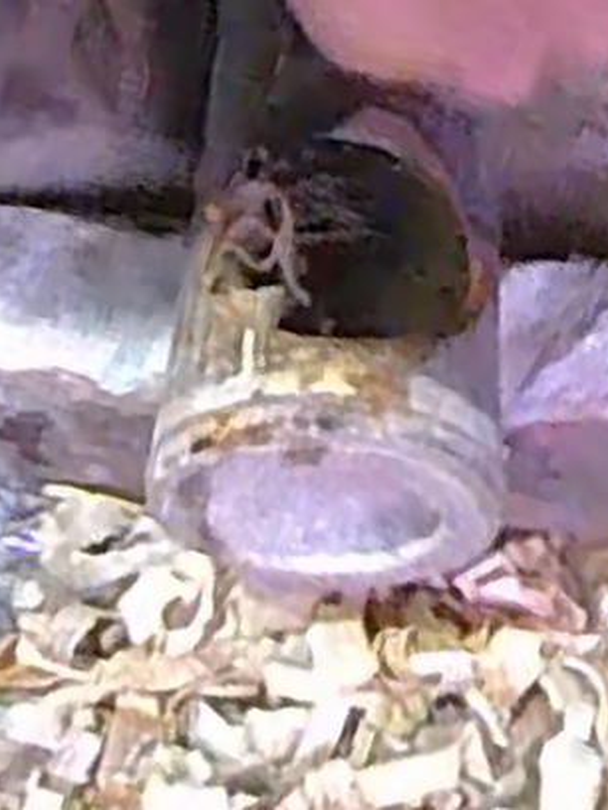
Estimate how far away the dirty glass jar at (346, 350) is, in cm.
32.0
